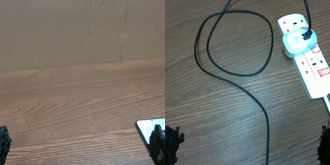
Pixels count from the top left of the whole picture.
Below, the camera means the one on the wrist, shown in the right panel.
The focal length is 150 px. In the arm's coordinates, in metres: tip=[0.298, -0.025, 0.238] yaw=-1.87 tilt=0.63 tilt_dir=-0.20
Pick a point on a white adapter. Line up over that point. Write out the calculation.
White adapter: pixel (300, 41)
Going straight down, the gripper lands at: (259, 118)
Gap right in the picture: about 0.086 m
Gap up in the picture: about 0.157 m
Picture right, in the arm's axes = (cos(yaw), sin(yaw)) = (cos(-1.87), sin(-1.87)) = (-0.295, -0.956)
Picture up, in the arm's axes = (-sin(yaw), cos(yaw)) = (0.956, -0.295)
Move = gap right * picture right + gap up * picture up = 0.086 * (-0.295, -0.956) + 0.157 * (0.956, -0.295) = (0.125, -0.129) m
New position = tip + move = (0.298, -0.025) + (0.125, -0.129) = (0.423, -0.154) m
Distance to move = sqrt(0.125^2 + (-0.129)^2) = 0.180 m
Already lined up (within 0.02 m)? 0.180 >= 0.02, so no
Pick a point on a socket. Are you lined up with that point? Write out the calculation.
Socket: pixel (314, 68)
Going straight down, the gripper lands at: (259, 118)
Gap right in the picture: about 0.122 m
Gap up in the picture: about 0.108 m
Picture right, in the arm's axes = (cos(yaw), sin(yaw)) = (cos(-1.87), sin(-1.87)) = (-0.295, -0.956)
Picture up, in the arm's axes = (-sin(yaw), cos(yaw)) = (0.956, -0.295)
Move = gap right * picture right + gap up * picture up = 0.122 * (-0.295, -0.956) + 0.108 * (0.956, -0.295) = (0.067, -0.148) m
New position = tip + move = (0.298, -0.025) + (0.067, -0.148) = (0.365, -0.173) m
Distance to move = sqrt(0.067^2 + (-0.148)^2) = 0.162 m
Lined up (within 0.02 m)? 0.162 >= 0.02, so no
